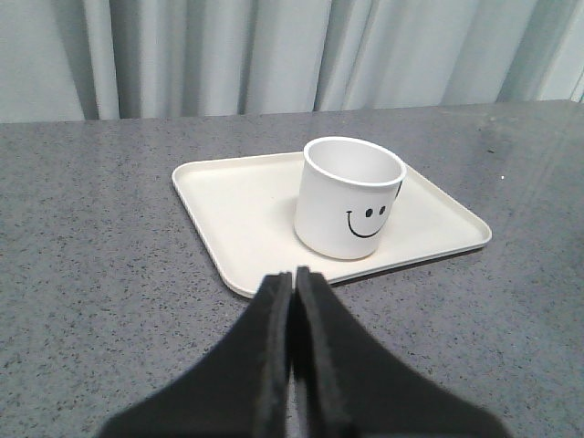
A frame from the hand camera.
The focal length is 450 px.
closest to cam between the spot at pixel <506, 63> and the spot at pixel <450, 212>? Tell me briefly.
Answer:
Looks like the spot at pixel <450, 212>.
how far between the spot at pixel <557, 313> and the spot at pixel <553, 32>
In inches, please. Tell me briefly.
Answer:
29.7 in
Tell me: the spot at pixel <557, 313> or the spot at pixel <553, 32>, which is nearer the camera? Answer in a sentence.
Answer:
The spot at pixel <557, 313> sits closer.
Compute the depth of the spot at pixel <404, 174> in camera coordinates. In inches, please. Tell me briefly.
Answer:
Roughly 15.3 in from the viewpoint.
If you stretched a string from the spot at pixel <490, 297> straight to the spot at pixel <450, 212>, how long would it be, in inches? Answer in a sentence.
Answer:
That's roughly 5.5 in.
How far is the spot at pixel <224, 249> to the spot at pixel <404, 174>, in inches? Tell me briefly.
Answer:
Roughly 6.8 in in a straight line.
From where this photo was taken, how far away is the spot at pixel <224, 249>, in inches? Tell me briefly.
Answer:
15.8 in or so.
